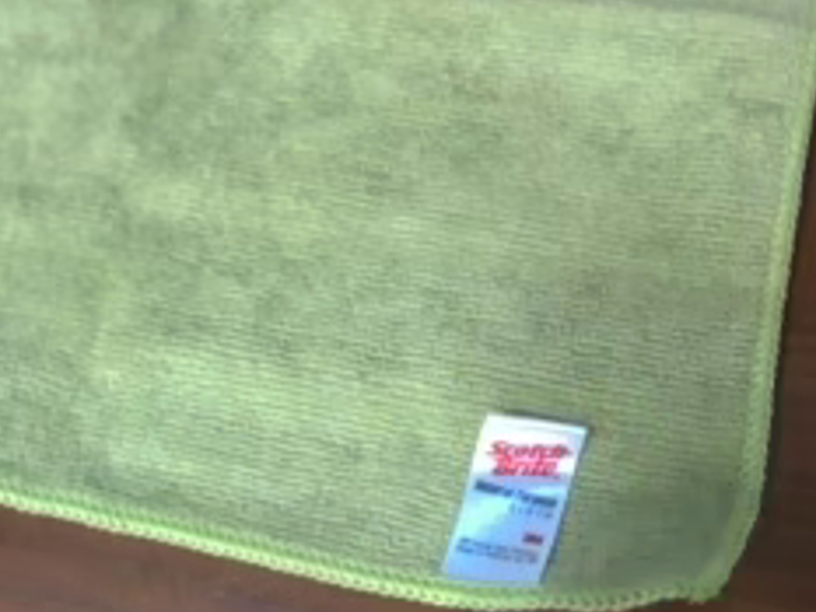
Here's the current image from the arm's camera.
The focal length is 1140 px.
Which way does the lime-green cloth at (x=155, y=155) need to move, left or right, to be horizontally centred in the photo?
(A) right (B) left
A
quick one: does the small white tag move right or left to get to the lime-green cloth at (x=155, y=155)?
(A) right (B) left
B
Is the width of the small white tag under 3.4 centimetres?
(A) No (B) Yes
B
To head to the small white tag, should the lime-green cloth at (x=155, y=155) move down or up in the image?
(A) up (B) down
B
